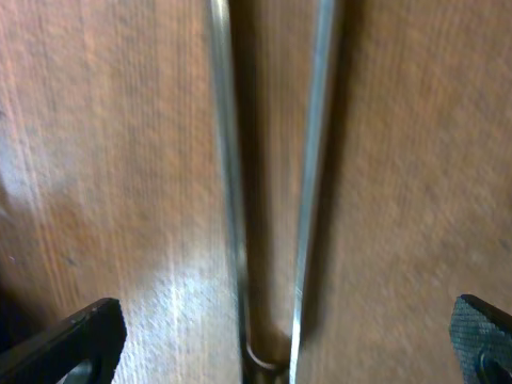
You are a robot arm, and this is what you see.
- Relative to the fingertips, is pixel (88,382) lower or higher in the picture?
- Lower.
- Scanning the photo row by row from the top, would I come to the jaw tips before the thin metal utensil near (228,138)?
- No.
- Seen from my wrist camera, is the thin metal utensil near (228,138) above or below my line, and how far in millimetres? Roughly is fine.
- Up by 38mm.
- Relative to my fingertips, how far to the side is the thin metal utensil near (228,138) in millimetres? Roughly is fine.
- Left by 19mm.
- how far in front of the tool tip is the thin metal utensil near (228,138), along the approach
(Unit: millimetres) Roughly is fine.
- 40mm.
